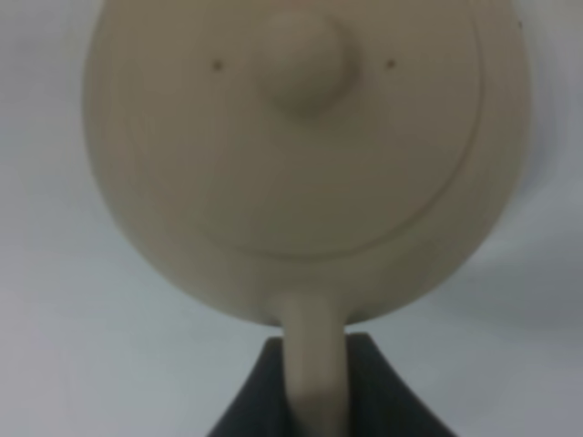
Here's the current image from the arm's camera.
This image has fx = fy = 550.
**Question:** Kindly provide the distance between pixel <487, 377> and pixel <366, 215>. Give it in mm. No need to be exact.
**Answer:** 72 mm

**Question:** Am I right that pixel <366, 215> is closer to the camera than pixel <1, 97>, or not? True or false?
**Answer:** true

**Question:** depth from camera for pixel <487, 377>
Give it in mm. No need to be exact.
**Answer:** 172 mm

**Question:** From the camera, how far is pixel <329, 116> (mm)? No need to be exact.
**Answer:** 142 mm

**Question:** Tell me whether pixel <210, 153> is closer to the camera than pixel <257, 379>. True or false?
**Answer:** false

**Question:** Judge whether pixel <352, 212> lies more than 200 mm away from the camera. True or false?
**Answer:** false

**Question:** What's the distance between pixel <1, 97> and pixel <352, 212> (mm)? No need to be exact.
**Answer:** 116 mm

